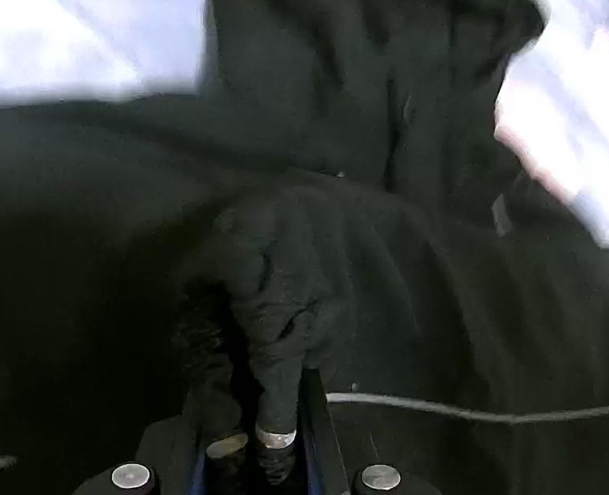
### Estimate the real-world distance between the spot at (33, 290) and the spot at (468, 470). Report lengths in inches. Answer in a sentence.
The actual distance between the spot at (33, 290) and the spot at (468, 470) is close to 8.4 inches.

### Estimate the real-world distance between the spot at (576, 133) and the spot at (115, 367). Report lengths in inches. Answer in a sentence.
The actual distance between the spot at (576, 133) and the spot at (115, 367) is close to 19.8 inches.

### Estimate the real-world distance between the spot at (157, 135) and the spot at (440, 477). Report lengths in inches. Answer in a sentence.
The actual distance between the spot at (157, 135) and the spot at (440, 477) is close to 8.0 inches.

### What is the depth value of the spot at (209, 137) in inches? Answer in a sentence.
The spot at (209, 137) lies at roughly 7.8 inches from the camera.

### How much distance separates the camera from the spot at (440, 477) in inches? Answer in a sentence.
The camera sees the spot at (440, 477) at a depth of 8.4 inches.

### Tell which is farther away: the spot at (468, 470) or the spot at (115, 367). Answer in a sentence.
Seen from the camera, of the spot at (468, 470) and the spot at (115, 367) the further one is the spot at (468, 470).

### Is the spot at (576, 133) less than 40 inches from the camera? True or false?
True

